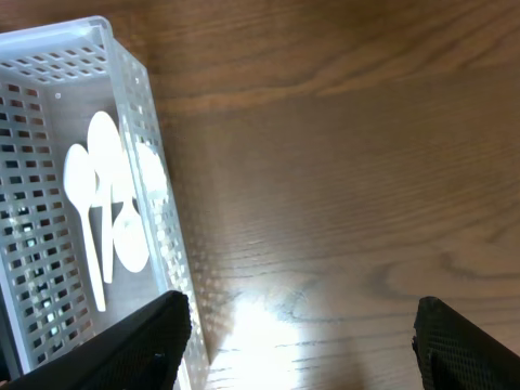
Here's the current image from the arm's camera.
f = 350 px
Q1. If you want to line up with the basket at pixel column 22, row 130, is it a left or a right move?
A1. left

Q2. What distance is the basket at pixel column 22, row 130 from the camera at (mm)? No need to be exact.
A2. 307

